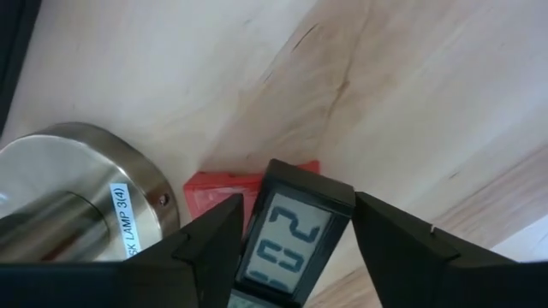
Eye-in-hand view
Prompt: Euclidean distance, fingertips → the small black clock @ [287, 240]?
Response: 1.6 centimetres

